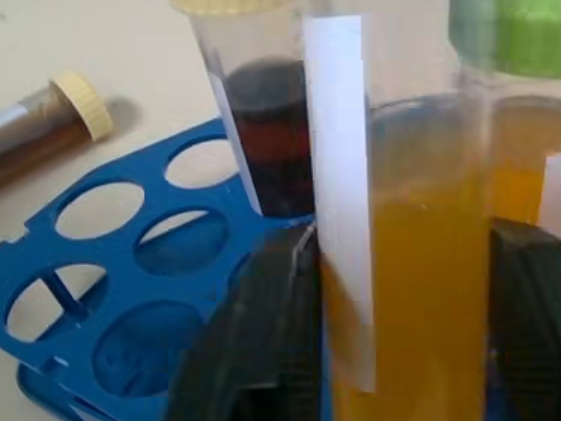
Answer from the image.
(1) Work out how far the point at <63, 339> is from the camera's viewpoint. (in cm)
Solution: 15.5cm
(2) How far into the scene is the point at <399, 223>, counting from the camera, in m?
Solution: 0.087m
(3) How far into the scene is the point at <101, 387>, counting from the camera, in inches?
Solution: 5.6in
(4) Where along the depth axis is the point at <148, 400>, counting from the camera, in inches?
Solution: 5.4in
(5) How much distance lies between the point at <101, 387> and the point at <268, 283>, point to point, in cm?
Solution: 7.4cm
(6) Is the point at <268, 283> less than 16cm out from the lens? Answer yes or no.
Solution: yes
